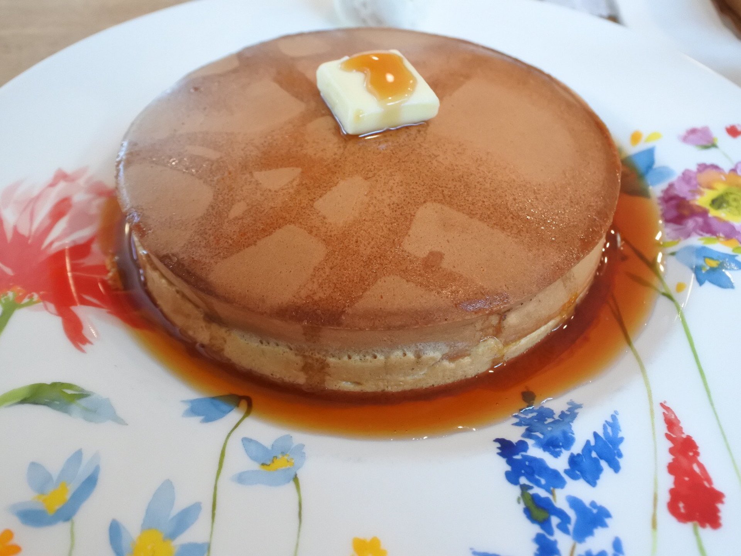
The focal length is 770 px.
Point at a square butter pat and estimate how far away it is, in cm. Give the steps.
Pixel: (368, 104)
Edge pixels: (316, 84), (439, 105)
Apparent size = √((439 − 316)² + (105 − 84)²) = 125 px
Physical size ≈ 3.3 cm
Distance = focal length × physical size ÷ apparent size = 770 × 3.3 ÷ 125 = 20.3 cm
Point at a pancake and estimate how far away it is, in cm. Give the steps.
Pixel: (369, 213)
Edge pixels: (124, 210), (610, 213)
Apparent size = √((610 − 124)² + (213 − 210)²) = 486 px
Physical size ≈ 12.1 cm
Distance = focal length × physical size ÷ apparent size = 770 × 12.1 ÷ 486 = 19.2 cm
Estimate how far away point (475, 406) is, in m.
0.19
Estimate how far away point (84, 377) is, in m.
0.18
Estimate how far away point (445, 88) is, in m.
0.22
